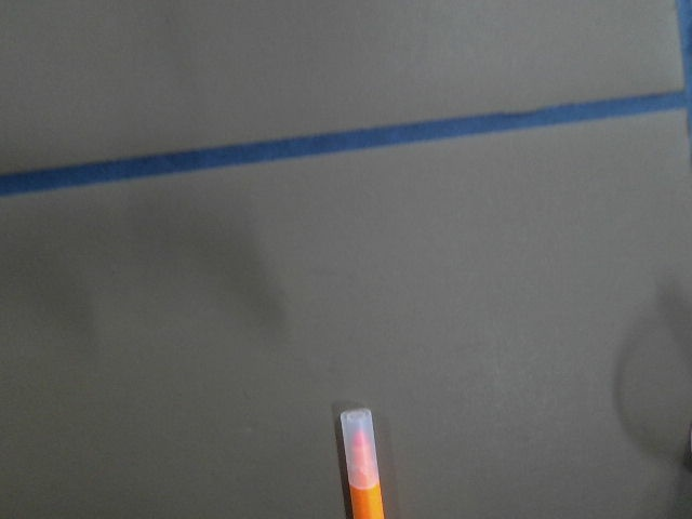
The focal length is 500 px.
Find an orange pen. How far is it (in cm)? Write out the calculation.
Location: (357, 421)
Opposite edges: (347, 466), (376, 462)
Span in the image = √((376 − 347)² + (466 − 462)²) = 29 px
Real span ≈ 1.4 cm
Depth = focal length × real span ÷ span in the image = 500 × 1.4 ÷ 29 = 24.1 cm
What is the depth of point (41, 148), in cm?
22.8
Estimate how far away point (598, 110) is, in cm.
26.3
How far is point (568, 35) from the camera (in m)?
0.258
